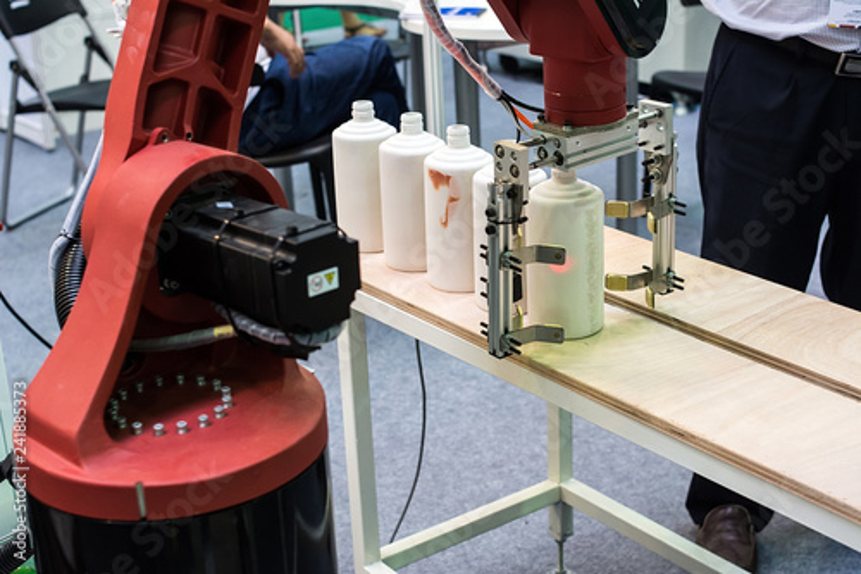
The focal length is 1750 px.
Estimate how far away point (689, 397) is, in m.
2.12
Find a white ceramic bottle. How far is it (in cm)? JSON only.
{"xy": [582, 261], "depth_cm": 223.2}
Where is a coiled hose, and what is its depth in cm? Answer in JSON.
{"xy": [68, 280], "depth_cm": 203.5}
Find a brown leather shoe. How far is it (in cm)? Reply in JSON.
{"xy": [730, 535], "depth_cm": 289.6}
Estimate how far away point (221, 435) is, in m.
1.94
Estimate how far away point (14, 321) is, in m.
4.08
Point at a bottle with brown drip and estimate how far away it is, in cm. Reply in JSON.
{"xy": [452, 211], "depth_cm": 237.3}
